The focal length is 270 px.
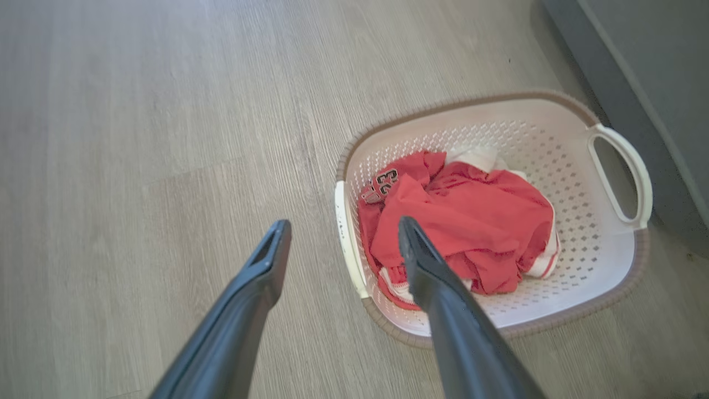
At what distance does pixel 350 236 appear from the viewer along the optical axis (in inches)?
10.67

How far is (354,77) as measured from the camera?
0.481 metres

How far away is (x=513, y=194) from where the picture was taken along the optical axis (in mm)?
352

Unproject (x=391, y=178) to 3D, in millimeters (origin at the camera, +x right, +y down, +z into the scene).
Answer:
(51, -16, 362)

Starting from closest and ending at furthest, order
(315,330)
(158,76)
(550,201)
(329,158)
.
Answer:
(550,201), (315,330), (329,158), (158,76)

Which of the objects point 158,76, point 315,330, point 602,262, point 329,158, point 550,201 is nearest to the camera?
point 602,262

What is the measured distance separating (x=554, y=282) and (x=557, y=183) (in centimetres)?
12.0

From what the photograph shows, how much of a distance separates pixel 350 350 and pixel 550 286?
10.37 inches

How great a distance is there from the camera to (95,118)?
1.592 ft

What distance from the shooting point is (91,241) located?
16.85 inches

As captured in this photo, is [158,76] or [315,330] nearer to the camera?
[315,330]

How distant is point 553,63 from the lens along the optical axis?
471 mm

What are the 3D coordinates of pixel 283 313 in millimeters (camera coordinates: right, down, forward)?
(-99, 178, 387)

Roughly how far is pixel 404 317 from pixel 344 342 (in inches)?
5.23

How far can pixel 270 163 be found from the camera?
1.467ft

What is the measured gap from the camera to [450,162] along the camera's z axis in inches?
14.83

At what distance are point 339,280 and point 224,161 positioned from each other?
271mm

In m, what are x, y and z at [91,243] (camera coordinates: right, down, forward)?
(-0.428, 0.088, 0.428)

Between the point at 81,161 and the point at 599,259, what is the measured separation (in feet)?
2.561

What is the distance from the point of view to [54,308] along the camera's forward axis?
1.325 feet

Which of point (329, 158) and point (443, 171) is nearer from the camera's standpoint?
point (443, 171)

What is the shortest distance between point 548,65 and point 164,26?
0.738m

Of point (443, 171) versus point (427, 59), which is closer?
point (443, 171)
